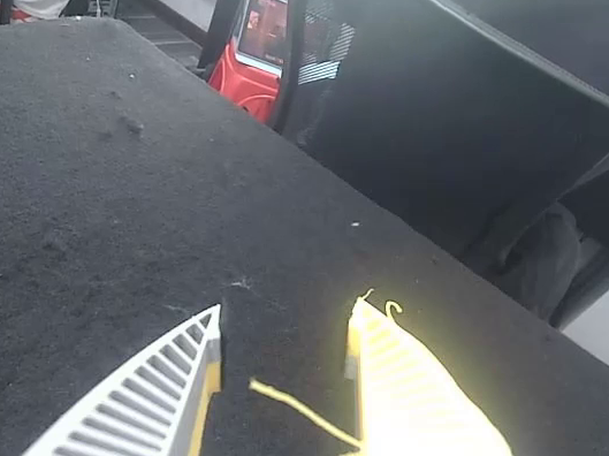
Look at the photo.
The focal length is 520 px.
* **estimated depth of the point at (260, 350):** 31 cm
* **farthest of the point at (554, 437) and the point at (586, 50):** the point at (586, 50)
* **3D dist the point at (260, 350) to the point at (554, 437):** 21 cm
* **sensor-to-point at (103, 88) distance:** 47 cm
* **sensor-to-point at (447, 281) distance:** 46 cm
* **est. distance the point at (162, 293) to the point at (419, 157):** 42 cm
